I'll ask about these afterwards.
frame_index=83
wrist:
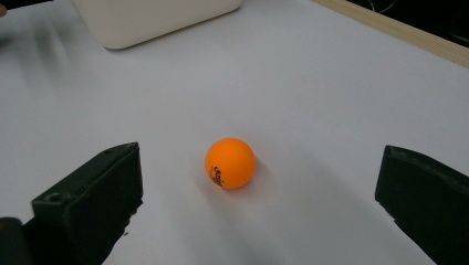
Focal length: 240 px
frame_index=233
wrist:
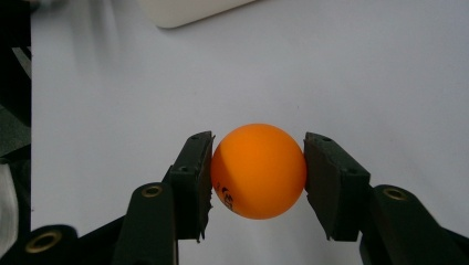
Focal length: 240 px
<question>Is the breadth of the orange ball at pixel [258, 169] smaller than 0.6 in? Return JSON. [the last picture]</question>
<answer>{"estimate": false}</answer>
